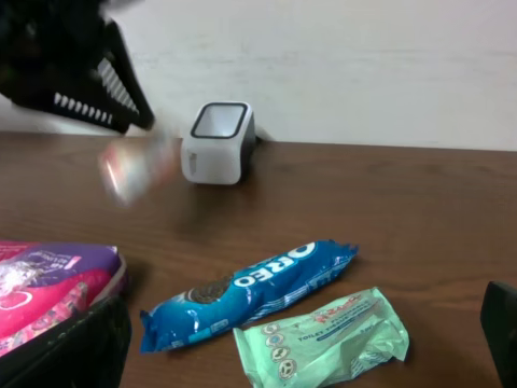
Depth of the green packet from the viewer (inches)? Leave out the unit. 9.3
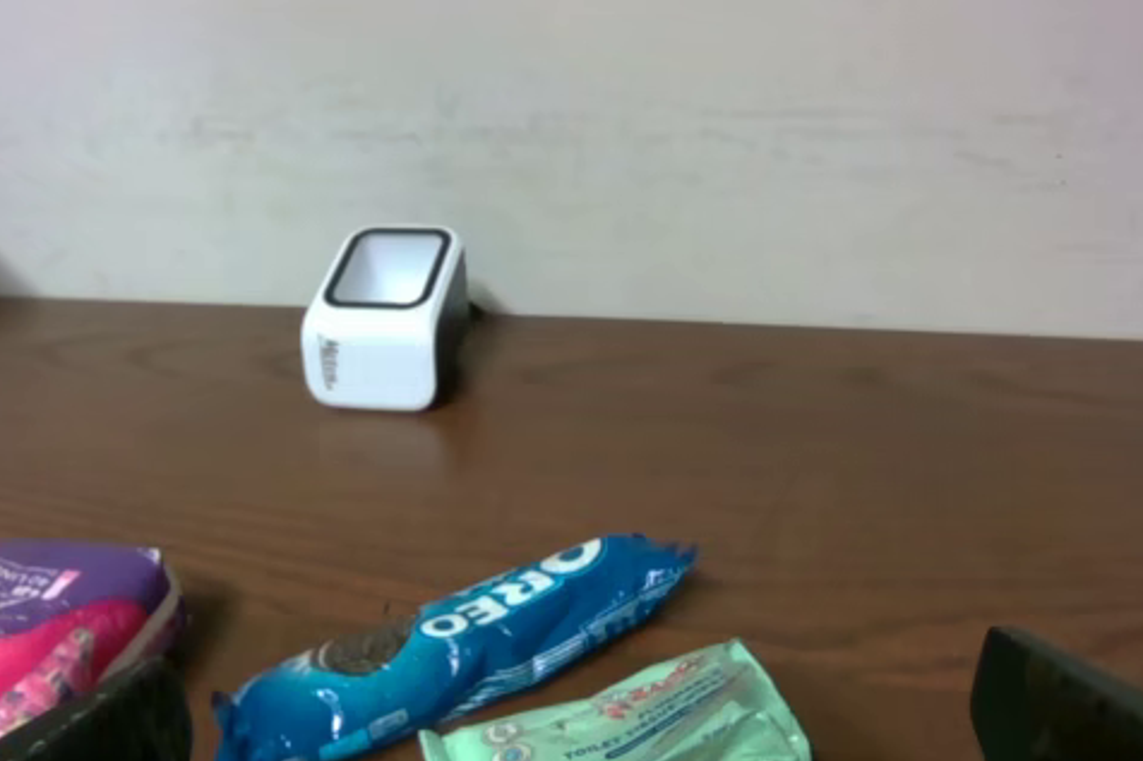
Depth of the blue Oreo pack from the viewer (inches)? Leave out the unit. 10.7
